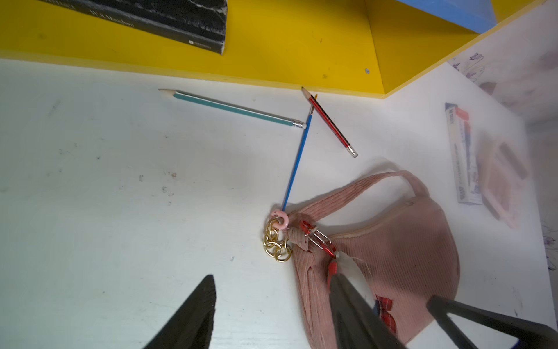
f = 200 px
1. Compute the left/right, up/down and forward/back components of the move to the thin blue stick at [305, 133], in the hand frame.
0.039 meters to the right; 0.014 meters up; 0.188 meters forward
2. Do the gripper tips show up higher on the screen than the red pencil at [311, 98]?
no
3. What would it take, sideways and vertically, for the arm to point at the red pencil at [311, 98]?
0.048 meters to the right; 0.052 meters up
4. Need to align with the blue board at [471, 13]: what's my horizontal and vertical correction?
0.188 meters to the right; 0.130 meters up
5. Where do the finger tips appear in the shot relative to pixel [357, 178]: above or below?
below
